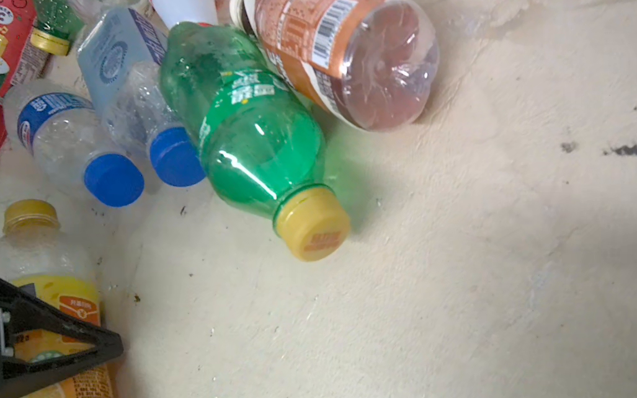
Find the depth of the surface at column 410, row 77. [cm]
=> 19.2 cm
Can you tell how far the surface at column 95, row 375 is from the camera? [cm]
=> 29.6 cm
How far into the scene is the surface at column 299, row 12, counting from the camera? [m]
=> 0.200 m
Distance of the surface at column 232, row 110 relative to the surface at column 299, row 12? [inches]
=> 2.1 in
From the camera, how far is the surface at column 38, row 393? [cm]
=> 26.8 cm
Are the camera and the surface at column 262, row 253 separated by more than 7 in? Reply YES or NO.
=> YES
